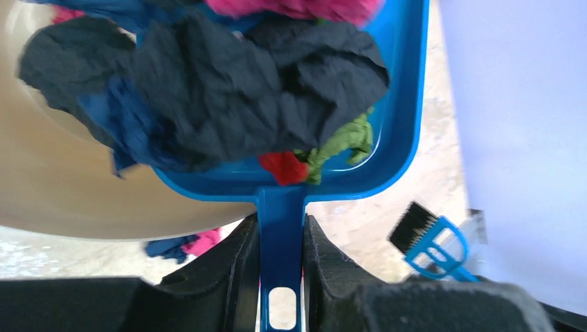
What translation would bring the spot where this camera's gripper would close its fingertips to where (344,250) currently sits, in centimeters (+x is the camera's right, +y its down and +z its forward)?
(8.7, 11.6, 35.9)

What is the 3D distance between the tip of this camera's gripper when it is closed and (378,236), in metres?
0.445

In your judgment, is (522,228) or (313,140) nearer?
(313,140)

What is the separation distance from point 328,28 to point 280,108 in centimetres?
3.2

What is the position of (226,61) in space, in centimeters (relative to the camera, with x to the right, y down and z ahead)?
(-2.2, -3.3, 9.0)

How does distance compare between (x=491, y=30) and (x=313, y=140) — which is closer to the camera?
(x=313, y=140)

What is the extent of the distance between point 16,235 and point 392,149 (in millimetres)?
345

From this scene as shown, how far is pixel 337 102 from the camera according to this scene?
3.66 inches

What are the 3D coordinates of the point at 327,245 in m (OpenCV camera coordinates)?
(0.010, 0.025, 0.098)

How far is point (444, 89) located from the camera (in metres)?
0.615

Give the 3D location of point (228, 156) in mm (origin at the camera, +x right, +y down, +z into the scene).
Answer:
(-23, -4, 99)

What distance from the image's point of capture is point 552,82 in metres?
0.508

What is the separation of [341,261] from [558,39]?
0.617 m

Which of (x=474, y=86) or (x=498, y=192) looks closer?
(x=474, y=86)

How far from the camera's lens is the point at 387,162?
13.6 cm

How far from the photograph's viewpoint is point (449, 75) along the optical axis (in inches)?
24.46

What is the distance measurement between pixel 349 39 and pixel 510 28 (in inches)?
23.37

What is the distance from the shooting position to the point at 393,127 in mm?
139

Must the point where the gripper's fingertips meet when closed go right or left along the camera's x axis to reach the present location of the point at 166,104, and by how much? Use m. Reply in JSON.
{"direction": "left", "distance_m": 0.034}

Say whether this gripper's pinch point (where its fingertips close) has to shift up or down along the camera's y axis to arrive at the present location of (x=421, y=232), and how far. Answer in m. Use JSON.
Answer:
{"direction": "down", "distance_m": 0.048}

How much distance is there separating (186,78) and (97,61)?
0.043m

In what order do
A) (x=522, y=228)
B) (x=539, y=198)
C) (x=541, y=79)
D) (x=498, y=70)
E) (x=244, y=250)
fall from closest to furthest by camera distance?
(x=244, y=250)
(x=541, y=79)
(x=498, y=70)
(x=539, y=198)
(x=522, y=228)

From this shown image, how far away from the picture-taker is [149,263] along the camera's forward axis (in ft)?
1.121

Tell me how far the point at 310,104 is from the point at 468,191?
75.2 centimetres

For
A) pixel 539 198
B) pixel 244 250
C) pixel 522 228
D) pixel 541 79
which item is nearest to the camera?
pixel 244 250

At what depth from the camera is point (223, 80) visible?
0.298ft

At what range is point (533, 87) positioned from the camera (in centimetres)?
53.2
